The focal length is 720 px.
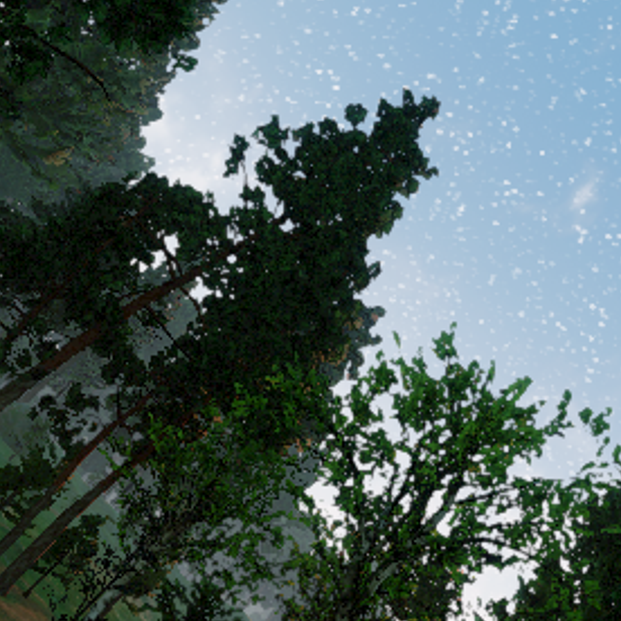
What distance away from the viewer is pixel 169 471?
121ft

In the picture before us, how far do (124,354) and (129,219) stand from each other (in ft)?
28.8

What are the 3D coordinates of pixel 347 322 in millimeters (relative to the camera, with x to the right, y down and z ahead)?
(2717, 1170, 48548)

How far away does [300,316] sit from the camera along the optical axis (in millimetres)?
44467

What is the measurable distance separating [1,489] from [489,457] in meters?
35.0

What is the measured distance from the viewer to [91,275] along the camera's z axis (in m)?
46.1

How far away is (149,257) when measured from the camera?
165 feet

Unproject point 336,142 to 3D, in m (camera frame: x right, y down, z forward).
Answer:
(2.20, -10.72, 52.03)

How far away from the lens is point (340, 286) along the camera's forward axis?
46.3 m

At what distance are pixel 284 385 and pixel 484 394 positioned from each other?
9.26 m

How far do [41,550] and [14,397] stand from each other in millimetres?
8861

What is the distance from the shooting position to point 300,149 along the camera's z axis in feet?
159

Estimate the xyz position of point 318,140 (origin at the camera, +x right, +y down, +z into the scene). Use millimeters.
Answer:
(1029, -11166, 53755)

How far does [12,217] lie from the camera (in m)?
69.6

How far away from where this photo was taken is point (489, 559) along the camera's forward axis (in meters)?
26.4

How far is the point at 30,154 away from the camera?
275 ft
